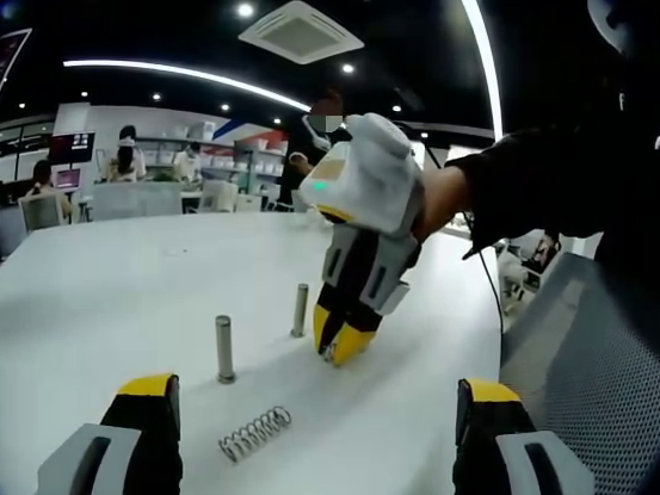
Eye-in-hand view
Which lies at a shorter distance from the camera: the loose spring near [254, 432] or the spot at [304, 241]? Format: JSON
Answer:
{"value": "loose spring near [254, 432]"}
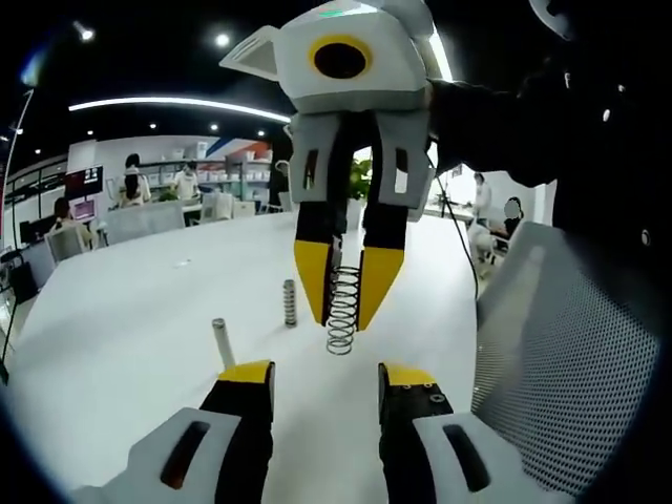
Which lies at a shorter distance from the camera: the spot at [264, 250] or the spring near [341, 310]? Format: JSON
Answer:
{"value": "spring near [341, 310]"}
